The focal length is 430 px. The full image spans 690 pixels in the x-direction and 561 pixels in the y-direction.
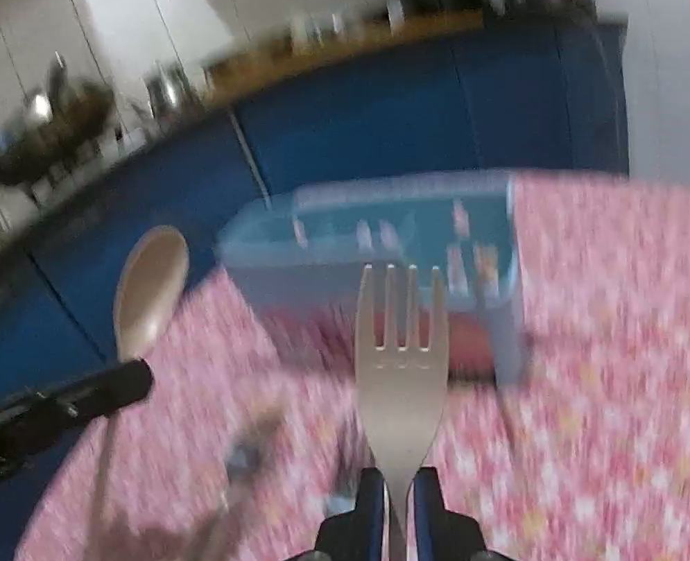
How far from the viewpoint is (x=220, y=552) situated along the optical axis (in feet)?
0.679

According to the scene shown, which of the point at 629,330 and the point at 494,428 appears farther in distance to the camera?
the point at 629,330

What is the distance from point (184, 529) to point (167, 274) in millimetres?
165

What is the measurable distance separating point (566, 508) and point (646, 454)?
2.15 inches

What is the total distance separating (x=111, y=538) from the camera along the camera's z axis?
23.9 centimetres

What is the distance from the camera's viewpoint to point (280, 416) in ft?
0.936

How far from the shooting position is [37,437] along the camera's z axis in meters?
0.122

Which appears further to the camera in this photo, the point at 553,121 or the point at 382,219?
the point at 553,121

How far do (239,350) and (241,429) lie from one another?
0.097 metres

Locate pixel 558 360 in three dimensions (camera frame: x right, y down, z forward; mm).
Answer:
(136, 47, 244)

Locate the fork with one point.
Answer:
(401, 350)

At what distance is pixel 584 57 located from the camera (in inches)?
38.46

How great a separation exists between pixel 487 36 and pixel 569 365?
2.841 ft

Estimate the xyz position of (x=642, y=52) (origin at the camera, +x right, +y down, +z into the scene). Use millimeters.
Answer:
(898, -817, 991)

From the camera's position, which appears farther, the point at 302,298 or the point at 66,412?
the point at 302,298

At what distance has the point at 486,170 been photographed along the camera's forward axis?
0.946m

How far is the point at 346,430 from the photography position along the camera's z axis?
0.255 metres

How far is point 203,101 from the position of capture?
1.974 feet
